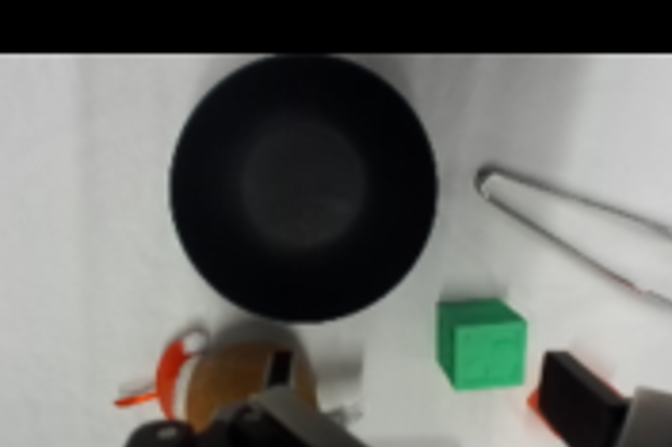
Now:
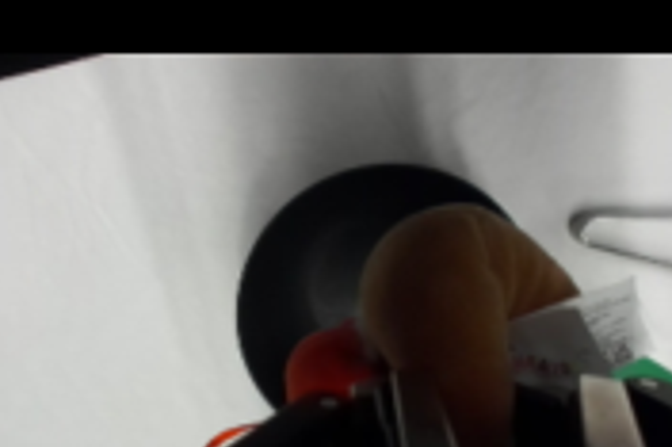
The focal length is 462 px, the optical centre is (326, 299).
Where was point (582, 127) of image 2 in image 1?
[507, 95]
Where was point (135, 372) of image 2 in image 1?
[57, 204]
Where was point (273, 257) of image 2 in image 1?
[219, 120]
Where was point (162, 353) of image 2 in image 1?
[88, 193]
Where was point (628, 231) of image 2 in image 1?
[520, 195]
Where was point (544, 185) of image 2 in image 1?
[466, 135]
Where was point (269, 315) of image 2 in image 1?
[202, 175]
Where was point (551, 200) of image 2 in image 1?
[468, 151]
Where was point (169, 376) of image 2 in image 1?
[91, 217]
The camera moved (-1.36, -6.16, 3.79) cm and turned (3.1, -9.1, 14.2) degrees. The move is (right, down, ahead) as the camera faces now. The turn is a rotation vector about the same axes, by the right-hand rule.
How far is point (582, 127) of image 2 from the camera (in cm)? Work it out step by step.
Same point in image 1: (507, 95)
Lens distortion: small
Corrected for the turn = (507, 95) rotated by (-3.1, 9.1, -14.2) degrees = (534, 63)
Disparity in y = 63 − 127 = -64 px
Pixels from centre = 63 − 299 = -236 px
Depth = (focal length × move down − pixels from centre × move ahead) ÷ disparity = (462 × (-6.16) − (-236) × 3.79) ÷ (-64) = (-2845.92 − (-894.44)) ÷ (-64) = -1951.48 ÷ (-64) = 30.5 cm
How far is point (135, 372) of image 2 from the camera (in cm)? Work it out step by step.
Same point in image 1: (57, 204)
Lens distortion: small
Corrected for the turn = (57, 204) rotated by (-3.1, 9.1, -14.2) degrees = (138, 290)
Disparity in y = 290 − 372 = -82 px
Pixels from centre = 290 − 299 = -9 px
Depth = (focal length × move down − pixels from centre × move ahead) ÷ disparity = (462 × (-6.16) − (-9) × 3.79) ÷ (-82) = (-2845.92 − (-34.11)) ÷ (-82) = -2811.81 ÷ (-82) = 34.3 cm
